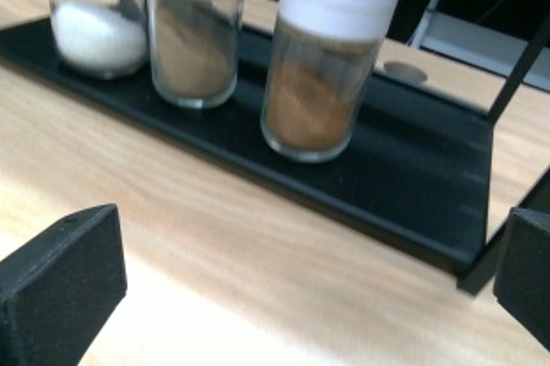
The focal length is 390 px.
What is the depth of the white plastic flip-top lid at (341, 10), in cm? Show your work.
True size ≈ 5.5 cm
Edges: (280, 10), (393, 10)
Size in pixels = 393 - 280 = 113 px
Depth = focal length · true size / size in pixels = 390 · 5.5 / 113 = 19.0 cm
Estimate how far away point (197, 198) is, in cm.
22.0
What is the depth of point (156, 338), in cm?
15.8
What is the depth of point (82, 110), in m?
0.265
